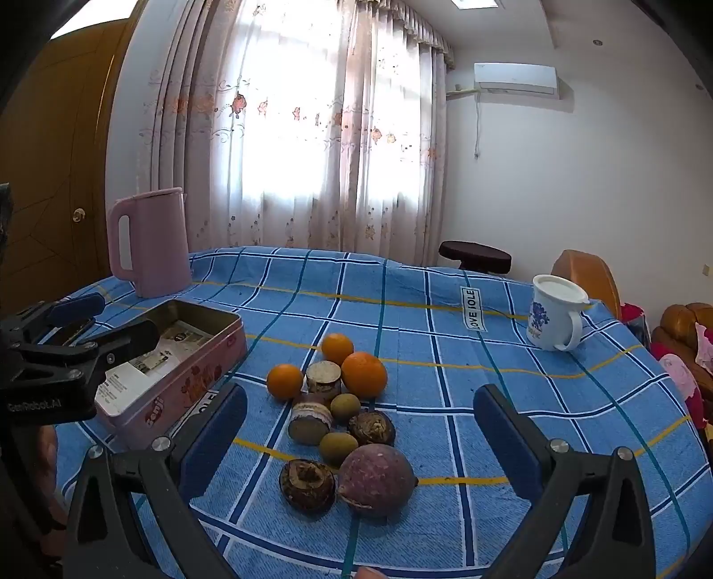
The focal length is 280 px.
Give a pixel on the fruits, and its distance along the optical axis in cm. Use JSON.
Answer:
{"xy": [343, 414], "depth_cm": 22.2}

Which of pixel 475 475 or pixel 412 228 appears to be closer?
pixel 475 475

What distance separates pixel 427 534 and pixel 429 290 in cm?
38.2

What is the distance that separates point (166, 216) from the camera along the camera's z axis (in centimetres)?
41.5

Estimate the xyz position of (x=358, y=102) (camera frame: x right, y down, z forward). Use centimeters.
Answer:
(-0.6, -124.0, 132.3)

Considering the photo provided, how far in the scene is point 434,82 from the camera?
177.6 cm

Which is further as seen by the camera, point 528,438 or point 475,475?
point 475,475

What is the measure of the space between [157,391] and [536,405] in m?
0.374

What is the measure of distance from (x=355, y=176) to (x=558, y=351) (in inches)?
59.69

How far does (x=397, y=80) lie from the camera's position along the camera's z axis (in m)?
1.506

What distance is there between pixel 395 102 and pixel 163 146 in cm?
160.6

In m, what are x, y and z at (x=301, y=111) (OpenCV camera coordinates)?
(-0.301, -1.006, 1.124)

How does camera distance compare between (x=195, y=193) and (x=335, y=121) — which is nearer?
(x=195, y=193)

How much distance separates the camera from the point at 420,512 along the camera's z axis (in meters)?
0.145

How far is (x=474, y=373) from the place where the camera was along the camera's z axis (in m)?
0.296

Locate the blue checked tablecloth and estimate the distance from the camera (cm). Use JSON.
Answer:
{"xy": [446, 401], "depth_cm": 25.3}

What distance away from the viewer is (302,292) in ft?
1.580

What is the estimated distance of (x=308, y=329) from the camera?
37.3 centimetres

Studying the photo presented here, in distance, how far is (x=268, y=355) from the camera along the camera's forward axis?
0.313 metres

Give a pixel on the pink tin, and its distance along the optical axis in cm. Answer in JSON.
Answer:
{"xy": [178, 379], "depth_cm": 20.5}
